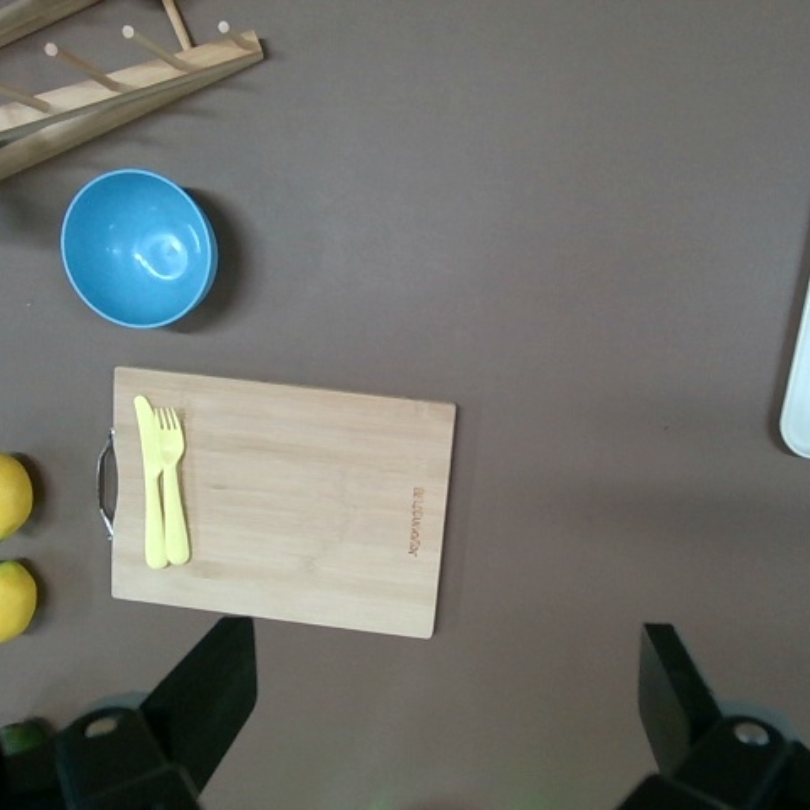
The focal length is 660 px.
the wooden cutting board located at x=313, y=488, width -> around 32.1 cm
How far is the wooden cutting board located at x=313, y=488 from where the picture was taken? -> around 63.2 cm
